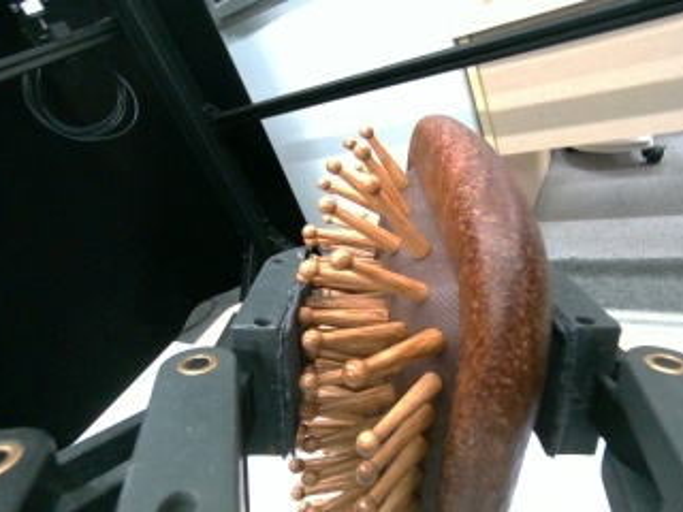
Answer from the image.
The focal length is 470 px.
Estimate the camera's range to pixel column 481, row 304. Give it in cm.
6.5

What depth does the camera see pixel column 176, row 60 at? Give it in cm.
129.7

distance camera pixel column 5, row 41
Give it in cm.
113.4

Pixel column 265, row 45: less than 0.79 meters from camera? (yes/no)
No

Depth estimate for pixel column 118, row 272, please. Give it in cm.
135.7

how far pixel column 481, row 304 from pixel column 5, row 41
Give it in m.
1.441

